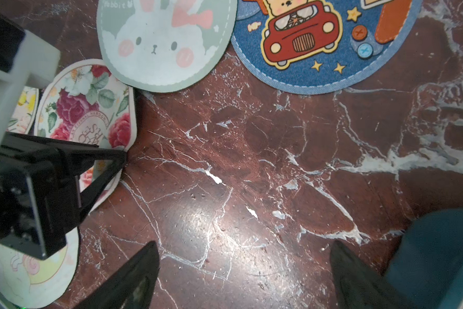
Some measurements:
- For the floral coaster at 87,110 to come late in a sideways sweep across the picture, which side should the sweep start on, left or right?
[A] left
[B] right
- [B]
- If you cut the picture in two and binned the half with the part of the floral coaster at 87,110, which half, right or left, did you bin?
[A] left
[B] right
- [A]
